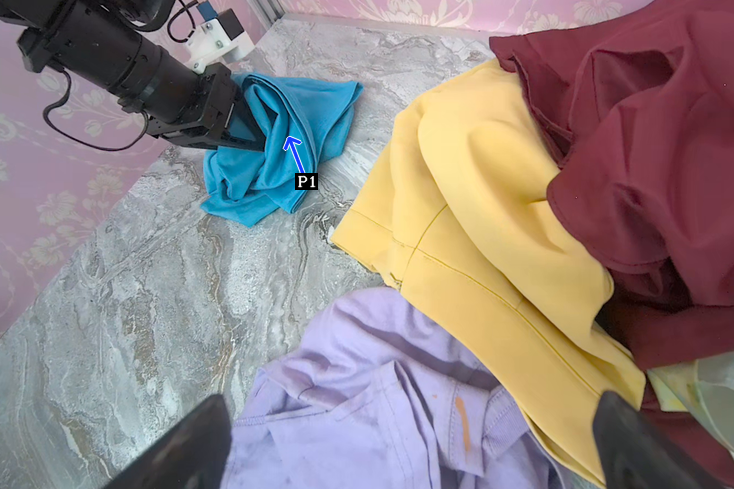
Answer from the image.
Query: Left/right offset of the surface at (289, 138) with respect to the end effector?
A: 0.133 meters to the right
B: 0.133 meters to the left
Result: B
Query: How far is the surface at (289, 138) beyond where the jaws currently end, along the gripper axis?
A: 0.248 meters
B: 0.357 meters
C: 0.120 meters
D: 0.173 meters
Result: B
